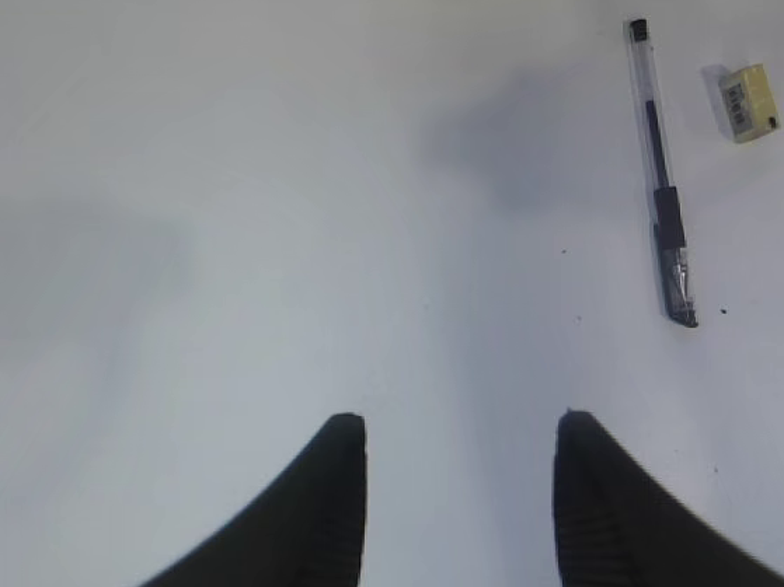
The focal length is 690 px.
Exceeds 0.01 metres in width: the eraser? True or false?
True

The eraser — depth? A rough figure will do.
0.33 metres

